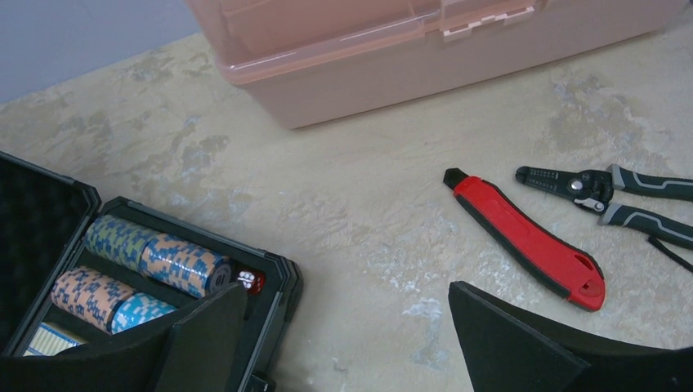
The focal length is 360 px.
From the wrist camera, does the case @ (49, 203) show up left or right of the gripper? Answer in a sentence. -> The side of the gripper that the case @ (49, 203) is on is the left.
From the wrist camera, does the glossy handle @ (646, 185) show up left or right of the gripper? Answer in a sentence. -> The side of the gripper that the glossy handle @ (646, 185) is on is the right.
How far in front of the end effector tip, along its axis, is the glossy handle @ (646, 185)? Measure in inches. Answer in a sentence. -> Along where the gripper points, the separation between its tips and the glossy handle @ (646, 185) is 5.4 inches.
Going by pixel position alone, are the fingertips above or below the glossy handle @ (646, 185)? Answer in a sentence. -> The fingertips appear below the glossy handle @ (646, 185) in the picture.
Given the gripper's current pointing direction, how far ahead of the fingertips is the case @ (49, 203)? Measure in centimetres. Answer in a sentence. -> In the gripper's forward direction, the gap from the tips to the case @ (49, 203) measures 16.5 centimetres.
